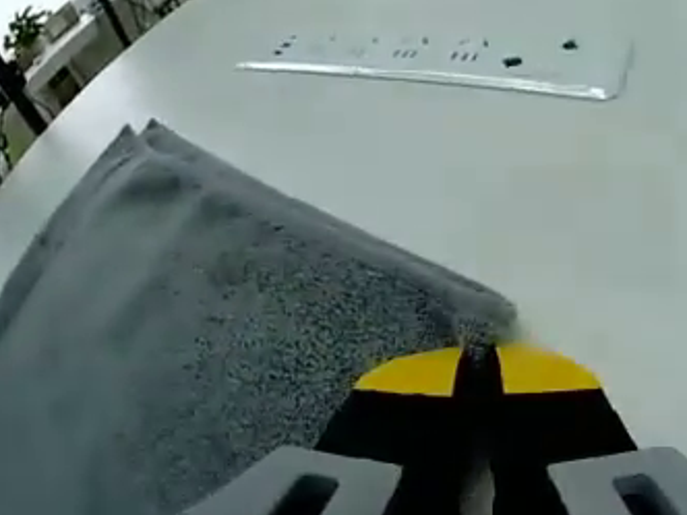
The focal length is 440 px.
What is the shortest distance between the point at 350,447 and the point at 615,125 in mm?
161

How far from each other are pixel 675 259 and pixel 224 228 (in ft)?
0.625

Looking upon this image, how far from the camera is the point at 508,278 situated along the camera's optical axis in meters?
0.140

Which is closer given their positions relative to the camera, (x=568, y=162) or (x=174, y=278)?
(x=568, y=162)

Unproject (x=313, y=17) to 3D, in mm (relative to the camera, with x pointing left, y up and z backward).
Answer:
(36, 207, -346)

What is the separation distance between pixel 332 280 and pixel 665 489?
0.430 feet

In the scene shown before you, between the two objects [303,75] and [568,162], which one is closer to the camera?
[568,162]

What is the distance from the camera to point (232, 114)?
0.292 m

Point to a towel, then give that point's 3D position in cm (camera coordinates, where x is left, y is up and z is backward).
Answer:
(174,309), at (8.0, -2.7, -19.4)

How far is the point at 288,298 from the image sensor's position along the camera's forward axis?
170 mm

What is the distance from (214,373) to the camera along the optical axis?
0.167 m

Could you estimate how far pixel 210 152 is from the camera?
272 millimetres

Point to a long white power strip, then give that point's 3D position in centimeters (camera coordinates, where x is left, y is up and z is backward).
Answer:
(435, 63), at (-5.0, 11.1, -22.8)

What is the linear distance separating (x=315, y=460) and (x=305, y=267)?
106 mm

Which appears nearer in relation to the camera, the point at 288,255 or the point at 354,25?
the point at 288,255

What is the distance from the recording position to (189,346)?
0.179 metres

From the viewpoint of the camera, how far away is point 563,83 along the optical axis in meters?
0.176

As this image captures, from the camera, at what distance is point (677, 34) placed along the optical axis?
0.520 feet

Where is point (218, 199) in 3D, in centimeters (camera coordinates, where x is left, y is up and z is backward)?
(6.7, 2.7, -22.4)
